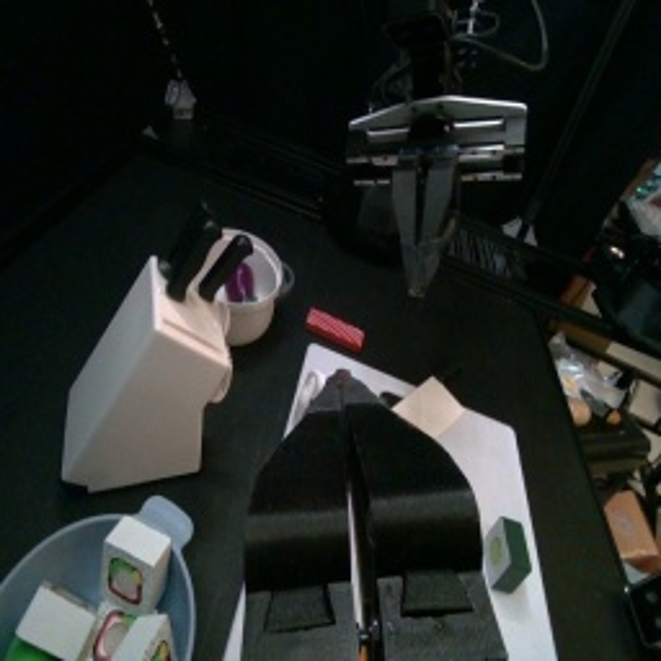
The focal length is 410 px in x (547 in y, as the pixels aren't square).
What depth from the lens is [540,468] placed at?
45.4 centimetres

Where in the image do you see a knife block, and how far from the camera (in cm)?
[143, 383], 27.6 cm

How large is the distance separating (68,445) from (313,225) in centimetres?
41.9

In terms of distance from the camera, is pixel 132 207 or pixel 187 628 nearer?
pixel 187 628

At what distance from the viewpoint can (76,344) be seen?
1.278 ft

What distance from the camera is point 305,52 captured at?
0.71 m

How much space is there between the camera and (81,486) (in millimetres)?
311

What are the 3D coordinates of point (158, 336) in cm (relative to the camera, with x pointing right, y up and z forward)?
(-11.3, -0.2, 26.5)

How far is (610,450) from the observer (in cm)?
77.6

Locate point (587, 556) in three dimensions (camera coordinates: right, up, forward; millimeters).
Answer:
(255, -167, 400)

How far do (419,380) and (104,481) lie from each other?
0.34 metres

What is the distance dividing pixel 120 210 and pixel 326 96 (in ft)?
1.29

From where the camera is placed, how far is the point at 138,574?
236mm

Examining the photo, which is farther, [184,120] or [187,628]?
[184,120]

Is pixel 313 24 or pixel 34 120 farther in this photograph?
pixel 313 24

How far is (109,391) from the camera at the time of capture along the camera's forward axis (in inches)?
10.97

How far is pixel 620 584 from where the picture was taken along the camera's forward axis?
15.39 inches

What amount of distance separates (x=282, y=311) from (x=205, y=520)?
22.3 cm

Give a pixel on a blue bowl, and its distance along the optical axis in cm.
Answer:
[32,564], 22.5 cm
